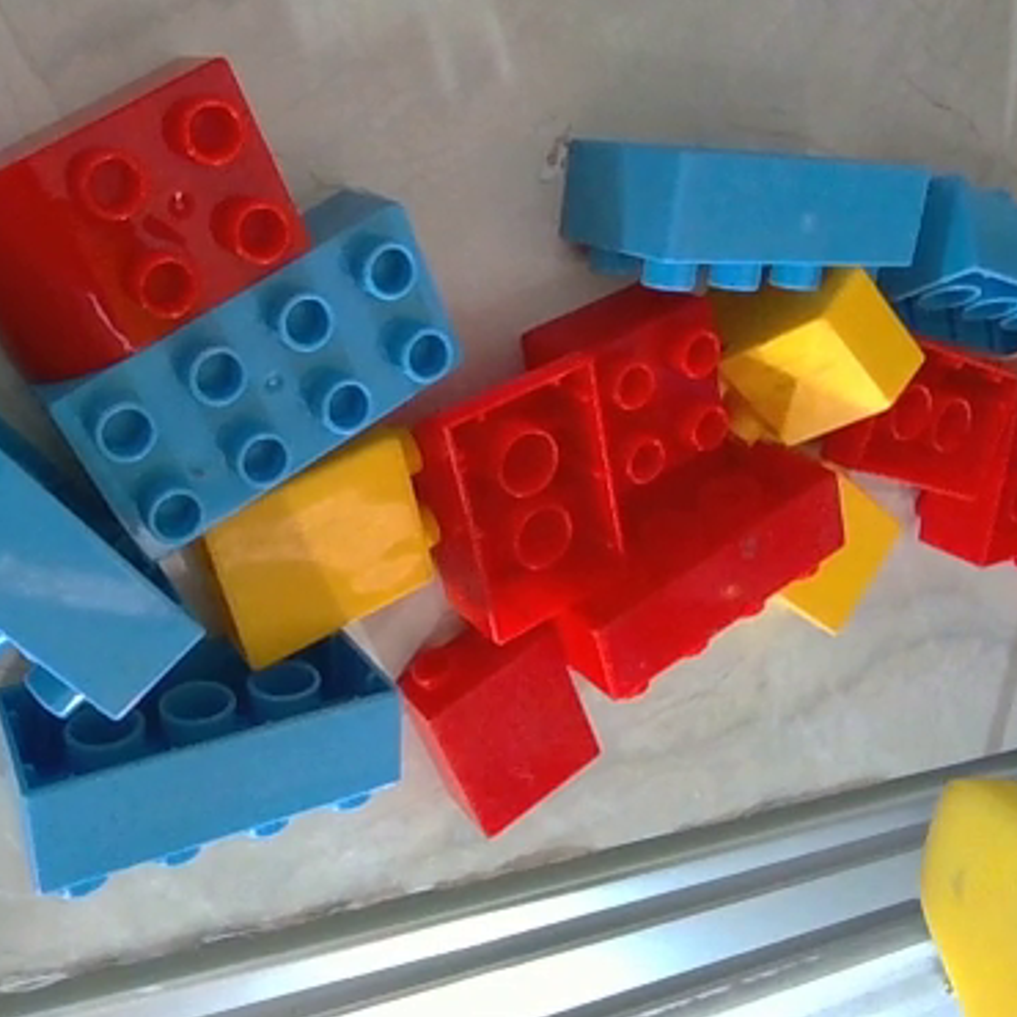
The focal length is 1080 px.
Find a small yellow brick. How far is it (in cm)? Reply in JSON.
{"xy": [328, 551], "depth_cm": 18.8}
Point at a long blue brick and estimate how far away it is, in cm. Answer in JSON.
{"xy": [232, 751], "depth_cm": 17.4}
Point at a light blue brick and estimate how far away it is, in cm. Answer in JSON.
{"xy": [1007, 278], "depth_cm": 22.3}
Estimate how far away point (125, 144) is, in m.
0.15
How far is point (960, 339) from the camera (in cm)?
25.7
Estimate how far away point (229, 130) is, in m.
0.15
